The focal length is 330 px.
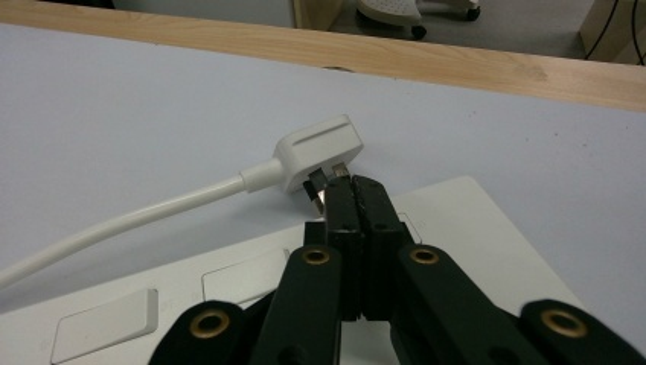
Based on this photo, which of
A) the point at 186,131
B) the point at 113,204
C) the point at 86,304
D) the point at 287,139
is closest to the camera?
the point at 86,304

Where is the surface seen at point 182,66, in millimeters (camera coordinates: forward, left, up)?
(252, 107, 89)

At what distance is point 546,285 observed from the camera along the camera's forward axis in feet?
0.33

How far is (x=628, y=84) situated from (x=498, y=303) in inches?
10.17

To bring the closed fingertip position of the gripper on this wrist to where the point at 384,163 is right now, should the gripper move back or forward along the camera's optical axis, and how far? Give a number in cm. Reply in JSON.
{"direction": "forward", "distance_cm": 6.1}

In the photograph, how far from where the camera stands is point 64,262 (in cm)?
14.3

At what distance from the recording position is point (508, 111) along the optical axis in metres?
0.20

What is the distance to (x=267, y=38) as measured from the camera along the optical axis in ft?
1.06

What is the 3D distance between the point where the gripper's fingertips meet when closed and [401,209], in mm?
23

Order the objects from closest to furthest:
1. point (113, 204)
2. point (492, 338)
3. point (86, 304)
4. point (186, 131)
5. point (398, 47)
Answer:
1. point (492, 338)
2. point (86, 304)
3. point (113, 204)
4. point (186, 131)
5. point (398, 47)

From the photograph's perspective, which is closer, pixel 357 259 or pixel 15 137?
pixel 357 259

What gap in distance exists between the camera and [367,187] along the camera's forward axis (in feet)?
0.31

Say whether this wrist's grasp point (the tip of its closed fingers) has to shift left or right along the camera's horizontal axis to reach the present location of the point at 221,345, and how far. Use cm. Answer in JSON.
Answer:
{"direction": "left", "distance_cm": 2.4}

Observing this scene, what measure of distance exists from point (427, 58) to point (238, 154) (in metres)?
0.19

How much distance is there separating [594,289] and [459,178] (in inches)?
2.54

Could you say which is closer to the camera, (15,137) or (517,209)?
(517,209)

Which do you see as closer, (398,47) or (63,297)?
(63,297)

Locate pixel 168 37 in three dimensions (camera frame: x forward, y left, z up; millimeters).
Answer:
(337, 158, 149)

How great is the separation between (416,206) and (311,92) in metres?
0.13

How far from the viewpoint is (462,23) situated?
5.469ft

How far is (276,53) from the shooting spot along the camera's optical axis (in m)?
0.30

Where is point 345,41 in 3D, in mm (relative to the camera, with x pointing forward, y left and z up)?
(311, -21, 132)

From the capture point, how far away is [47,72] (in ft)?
0.85

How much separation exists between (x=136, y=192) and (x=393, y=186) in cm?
13.0

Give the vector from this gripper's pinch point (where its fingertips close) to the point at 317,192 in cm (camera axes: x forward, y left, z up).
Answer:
(3.1, 1.1, 0.2)

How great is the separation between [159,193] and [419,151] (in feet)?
0.45

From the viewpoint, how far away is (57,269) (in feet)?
0.46
